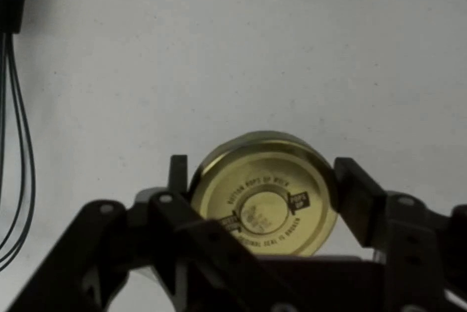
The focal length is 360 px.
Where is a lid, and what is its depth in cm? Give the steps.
Position in the image: (264, 202)
Endpoints: (213, 150), (330, 234)
Apparent size = √((330 − 213)² + (234 − 150)²) = 144 px
Physical size ≈ 6.5 cm
Depth = focal length × physical size ÷ apparent size = 360 × 6.5 ÷ 144 = 16.2 cm
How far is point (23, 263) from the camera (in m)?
0.238
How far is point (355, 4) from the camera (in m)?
0.208
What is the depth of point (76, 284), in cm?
8.3
